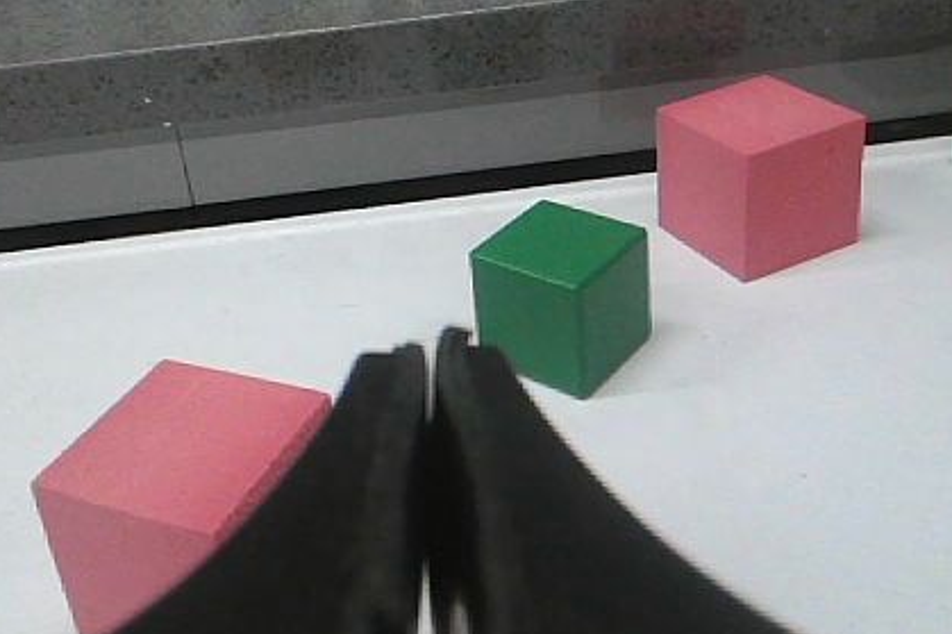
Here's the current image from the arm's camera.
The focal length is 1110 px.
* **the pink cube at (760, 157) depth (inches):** 17.3
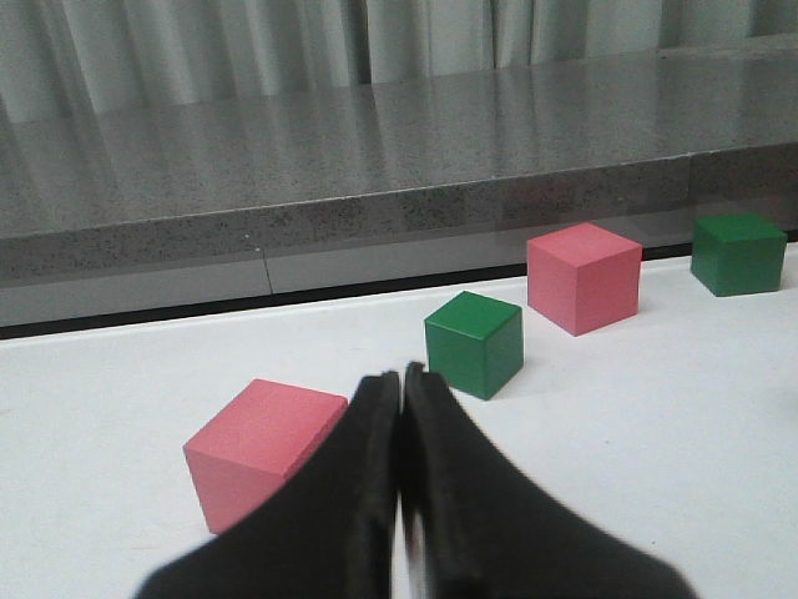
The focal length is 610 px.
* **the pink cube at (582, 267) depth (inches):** 17.3
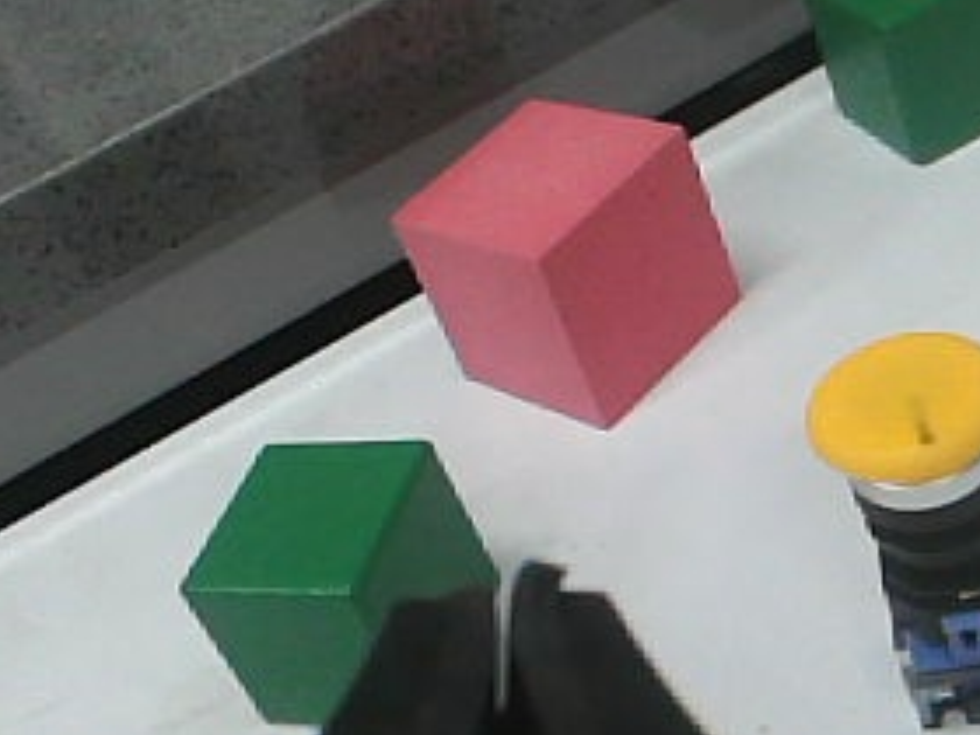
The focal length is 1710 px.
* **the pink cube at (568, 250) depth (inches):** 17.1
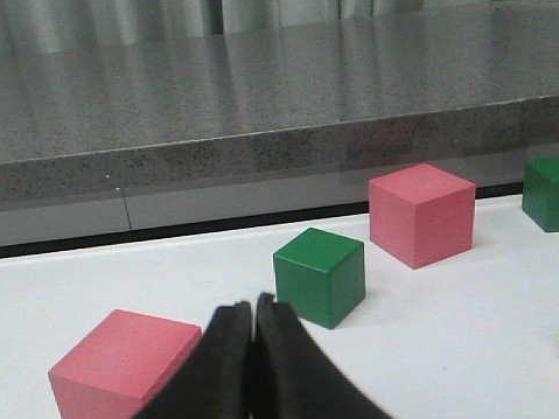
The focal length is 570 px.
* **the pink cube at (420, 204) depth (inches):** 17.3
